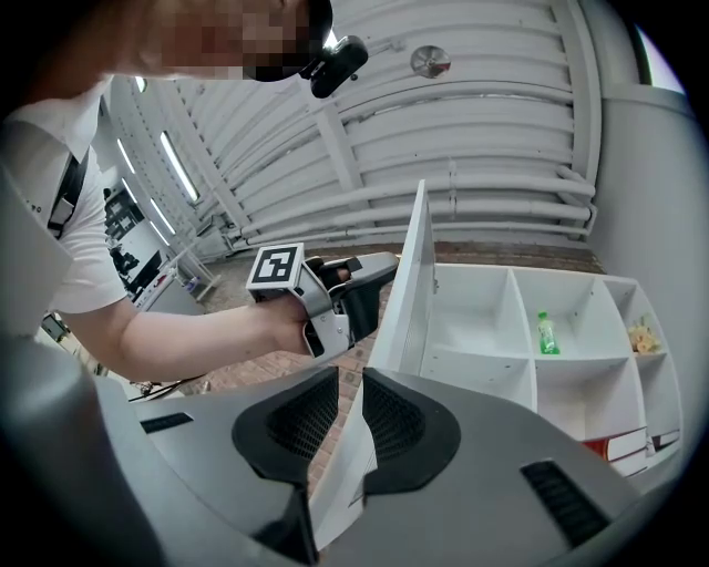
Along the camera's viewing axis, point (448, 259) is 99.8 centimeters out.
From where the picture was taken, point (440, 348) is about 36.6 centimeters away.
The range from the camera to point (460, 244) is 106.2 centimeters.
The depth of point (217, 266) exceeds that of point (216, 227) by 42.6 centimeters.
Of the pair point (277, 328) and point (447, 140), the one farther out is point (447, 140).
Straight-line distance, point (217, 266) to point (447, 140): 384.5 centimeters.
